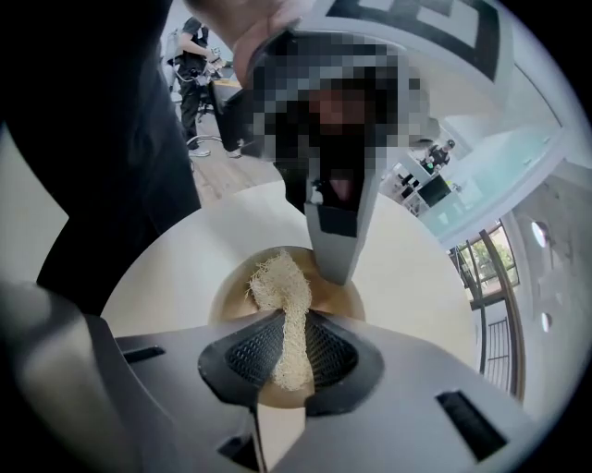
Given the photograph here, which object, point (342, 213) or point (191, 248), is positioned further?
point (191, 248)

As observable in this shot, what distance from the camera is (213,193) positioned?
1045mm

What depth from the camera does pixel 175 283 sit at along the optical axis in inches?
4.45

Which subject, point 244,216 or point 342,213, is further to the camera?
point 244,216

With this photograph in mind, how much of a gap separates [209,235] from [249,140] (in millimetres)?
119

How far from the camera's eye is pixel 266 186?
0.716 feet

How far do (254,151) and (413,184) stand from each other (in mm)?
3626

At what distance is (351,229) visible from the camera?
0.222ft

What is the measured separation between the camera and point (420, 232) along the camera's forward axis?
0.347 metres

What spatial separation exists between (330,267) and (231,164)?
1587 millimetres

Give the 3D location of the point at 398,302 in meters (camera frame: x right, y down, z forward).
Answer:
(0.163, 0.102, 0.184)

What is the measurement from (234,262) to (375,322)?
7.60 inches

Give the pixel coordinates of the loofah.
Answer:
(280, 293)

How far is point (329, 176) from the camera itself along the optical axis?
0.065 m

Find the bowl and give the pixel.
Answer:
(231,287)

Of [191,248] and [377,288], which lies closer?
[191,248]

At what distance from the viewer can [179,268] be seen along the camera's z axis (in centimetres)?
12.2

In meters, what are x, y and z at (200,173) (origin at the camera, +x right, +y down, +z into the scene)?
(-0.922, -0.636, 1.106)

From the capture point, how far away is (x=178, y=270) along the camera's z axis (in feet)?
0.393
